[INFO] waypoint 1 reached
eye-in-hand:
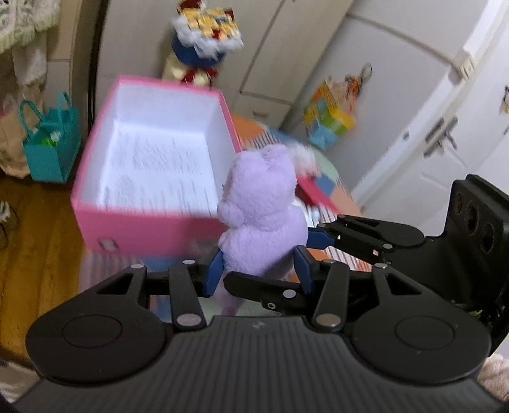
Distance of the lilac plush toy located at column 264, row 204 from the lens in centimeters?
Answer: Approx. 13.4 cm
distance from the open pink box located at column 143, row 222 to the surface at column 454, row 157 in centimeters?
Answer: Approx. 128.1 cm
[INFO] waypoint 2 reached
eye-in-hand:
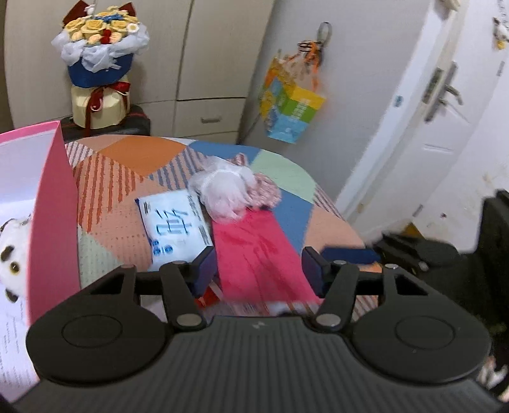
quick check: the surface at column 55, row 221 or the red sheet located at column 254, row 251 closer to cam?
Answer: The surface at column 55, row 221
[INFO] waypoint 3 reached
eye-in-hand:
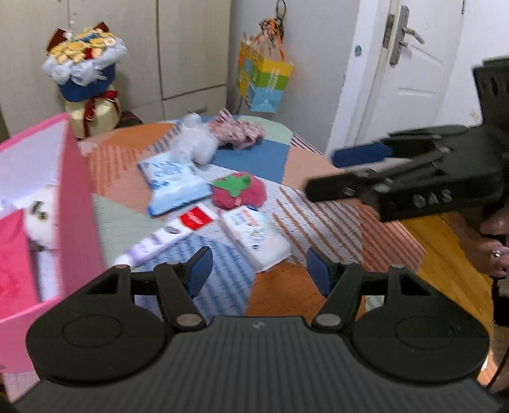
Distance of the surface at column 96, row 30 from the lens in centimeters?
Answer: Approx. 45.1 cm
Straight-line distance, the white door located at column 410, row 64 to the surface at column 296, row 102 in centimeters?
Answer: Approx. 47.9 cm
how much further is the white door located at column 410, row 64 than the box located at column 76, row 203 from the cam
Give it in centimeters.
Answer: Approx. 45.1 cm
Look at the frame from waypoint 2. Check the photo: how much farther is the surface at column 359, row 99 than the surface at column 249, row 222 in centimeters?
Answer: Approx. 30.4 cm
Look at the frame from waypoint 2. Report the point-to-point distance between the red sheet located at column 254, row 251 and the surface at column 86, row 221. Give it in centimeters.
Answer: Approx. 20.8 cm
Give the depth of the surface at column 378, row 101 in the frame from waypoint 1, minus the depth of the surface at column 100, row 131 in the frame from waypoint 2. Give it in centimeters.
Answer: 23.2 cm
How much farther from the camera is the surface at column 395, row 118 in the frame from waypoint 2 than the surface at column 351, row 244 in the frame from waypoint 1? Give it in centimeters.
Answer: 35.7 cm
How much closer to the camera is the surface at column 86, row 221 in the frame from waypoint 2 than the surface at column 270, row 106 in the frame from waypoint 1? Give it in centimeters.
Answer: 102.1 cm
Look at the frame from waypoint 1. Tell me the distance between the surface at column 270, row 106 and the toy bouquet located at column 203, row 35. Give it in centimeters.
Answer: Approx. 69.8 cm
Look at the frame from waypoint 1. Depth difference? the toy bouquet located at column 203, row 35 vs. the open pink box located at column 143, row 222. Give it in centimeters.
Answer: Approx. 38.6 cm
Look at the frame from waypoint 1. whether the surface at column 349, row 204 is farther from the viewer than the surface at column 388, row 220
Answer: No
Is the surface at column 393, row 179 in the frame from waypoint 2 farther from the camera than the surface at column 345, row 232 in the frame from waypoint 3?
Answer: Yes
